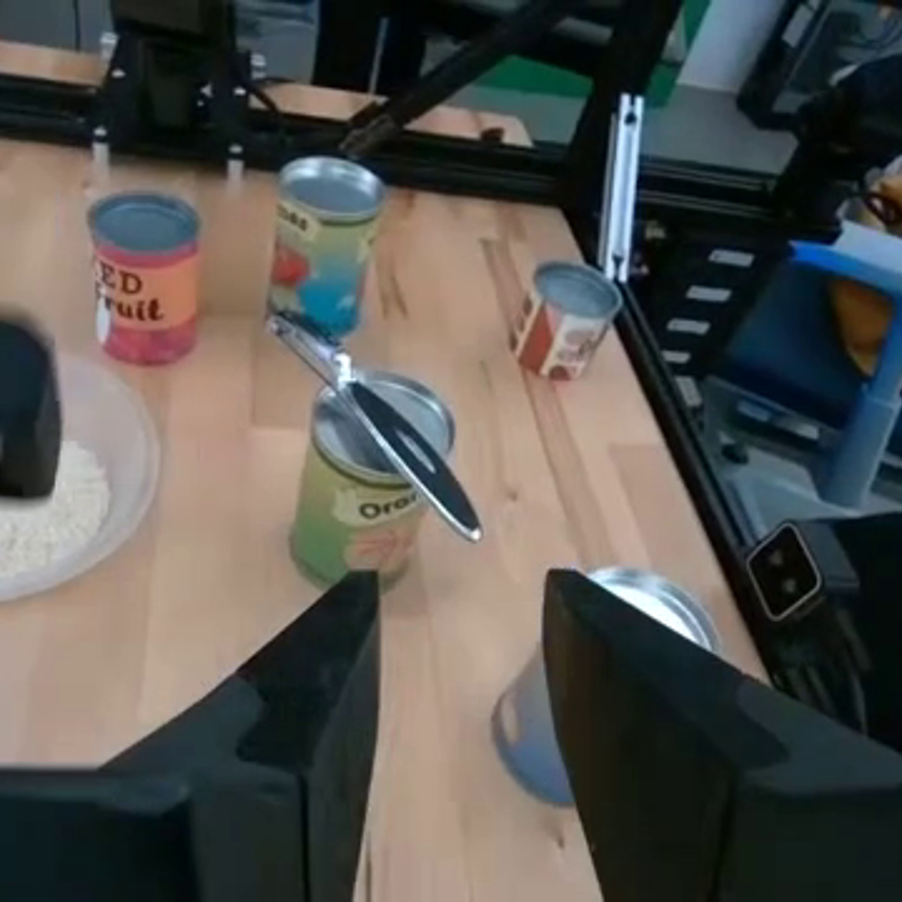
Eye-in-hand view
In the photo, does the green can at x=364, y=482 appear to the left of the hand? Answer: Yes
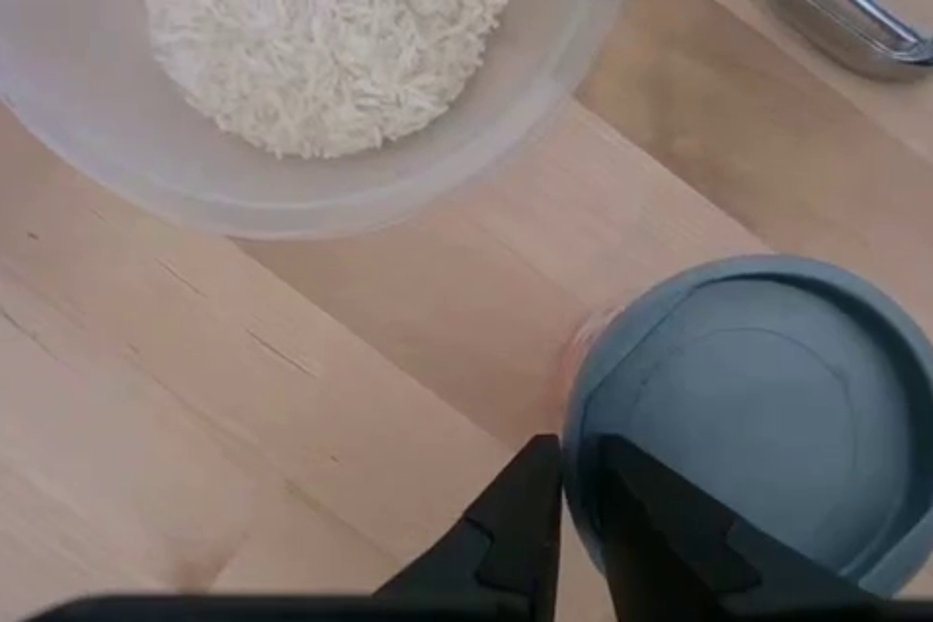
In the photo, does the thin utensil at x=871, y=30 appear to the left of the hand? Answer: No
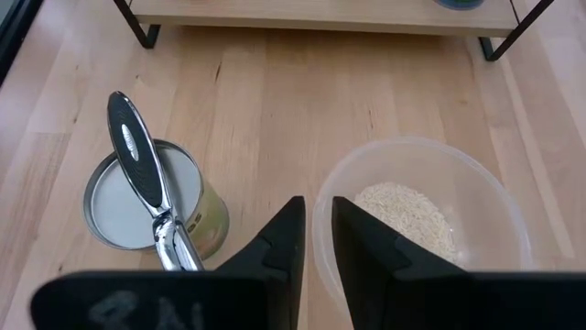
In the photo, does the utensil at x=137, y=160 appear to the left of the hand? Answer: Yes
